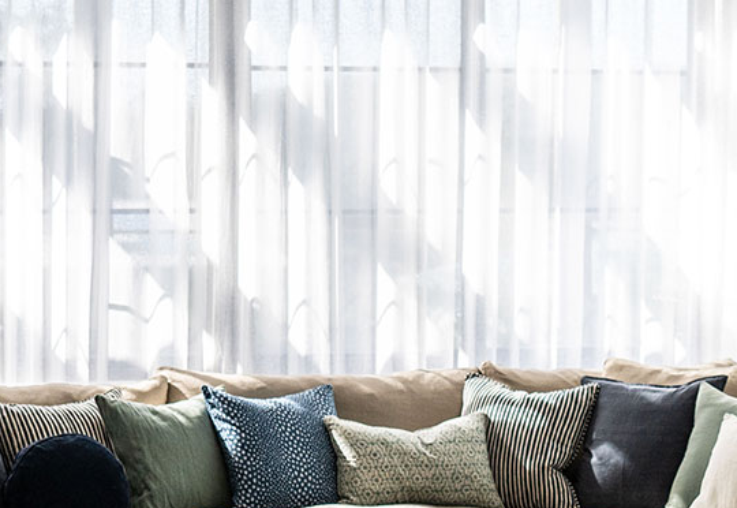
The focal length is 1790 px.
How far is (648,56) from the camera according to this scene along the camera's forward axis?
249 inches

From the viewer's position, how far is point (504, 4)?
6.23 m

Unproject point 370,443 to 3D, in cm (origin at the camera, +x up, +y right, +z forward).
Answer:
(-58, 1, 549)

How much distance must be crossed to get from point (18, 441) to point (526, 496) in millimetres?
1541

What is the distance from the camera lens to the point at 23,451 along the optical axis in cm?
516

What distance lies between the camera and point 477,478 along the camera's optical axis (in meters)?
5.50

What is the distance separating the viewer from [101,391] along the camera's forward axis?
5.58 metres

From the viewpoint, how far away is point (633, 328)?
632cm

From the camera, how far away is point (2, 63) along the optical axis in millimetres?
5921

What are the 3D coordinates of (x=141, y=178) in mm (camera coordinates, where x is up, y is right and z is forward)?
(251, -751, 6013)

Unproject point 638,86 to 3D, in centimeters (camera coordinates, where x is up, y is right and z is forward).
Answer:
(59, 96, 632)

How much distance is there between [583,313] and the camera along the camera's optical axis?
629 centimetres

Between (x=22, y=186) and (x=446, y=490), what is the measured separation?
172 cm

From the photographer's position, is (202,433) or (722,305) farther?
(722,305)

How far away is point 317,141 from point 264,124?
0.61ft

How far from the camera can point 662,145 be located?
633cm

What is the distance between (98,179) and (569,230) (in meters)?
1.63

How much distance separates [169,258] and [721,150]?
1.99 m

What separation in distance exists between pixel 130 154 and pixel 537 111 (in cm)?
141
